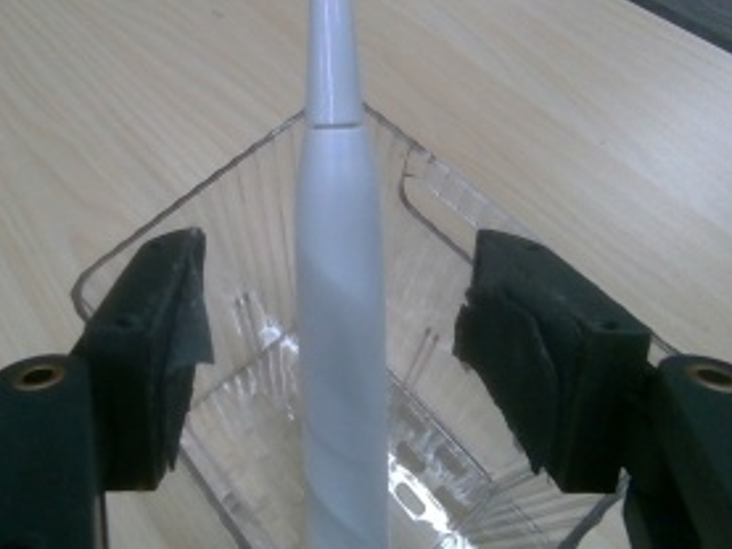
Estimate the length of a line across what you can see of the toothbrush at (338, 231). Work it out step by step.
Real span: about 2.1 cm
Opposite edges: (298, 233), (379, 231)
Span in pixels = sqrt((379 - 298)^2 + (233 - 231)^2) = 81 px
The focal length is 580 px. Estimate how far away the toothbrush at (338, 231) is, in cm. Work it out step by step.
Distance from the camera = focal length * real span / span in pixels = 580 * 2.1 / 81 = 15.0 cm
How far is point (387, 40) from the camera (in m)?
0.35
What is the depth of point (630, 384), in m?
0.07
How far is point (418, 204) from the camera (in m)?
0.16
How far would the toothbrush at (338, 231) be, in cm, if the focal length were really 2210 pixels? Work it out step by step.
Distance from the camera = focal length * real span / span in pixels = 2210 * 2.1 / 81 = 57.3 cm
